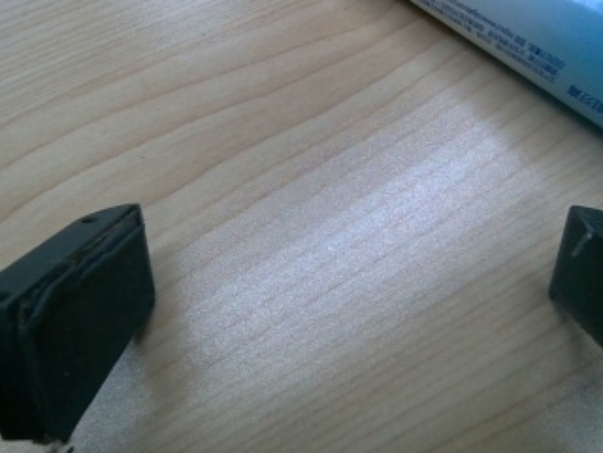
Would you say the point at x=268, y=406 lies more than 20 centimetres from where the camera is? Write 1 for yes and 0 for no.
0
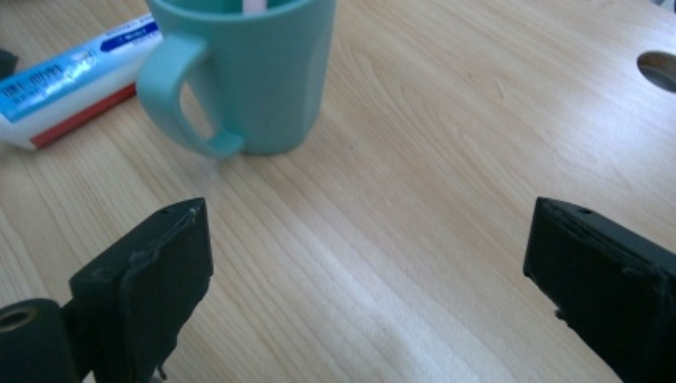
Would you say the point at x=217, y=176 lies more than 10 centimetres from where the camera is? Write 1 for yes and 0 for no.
1
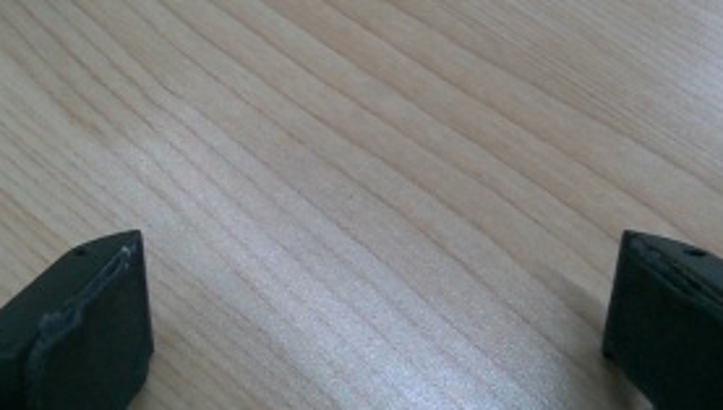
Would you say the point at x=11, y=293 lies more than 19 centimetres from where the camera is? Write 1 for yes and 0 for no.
0
